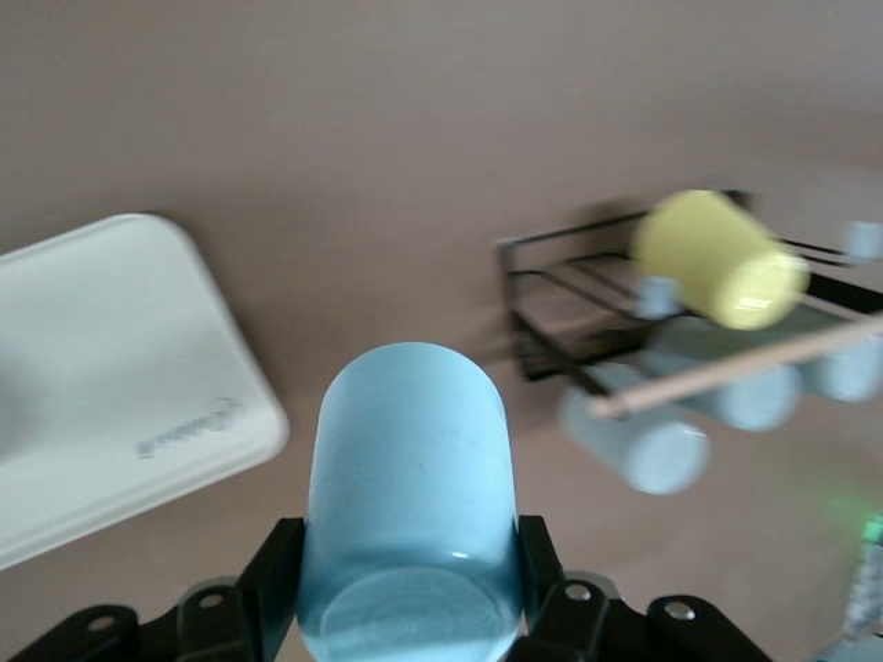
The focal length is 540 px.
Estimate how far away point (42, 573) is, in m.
0.450
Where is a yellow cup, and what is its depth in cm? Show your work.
Position in the image: (740, 276)
Endpoints: (653, 209), (787, 313)
Span in pixels = sqrt((787 - 653)**2 + (313 - 209)**2) = 170 px
Physical span ~ 11.1 cm
Distance = focal length * physical span / span in pixels = 540 * 11.1 / 170 = 35.3 cm
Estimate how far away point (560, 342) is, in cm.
49.3
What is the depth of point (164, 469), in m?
0.441
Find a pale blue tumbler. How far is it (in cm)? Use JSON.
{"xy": [409, 571], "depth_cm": 11.6}
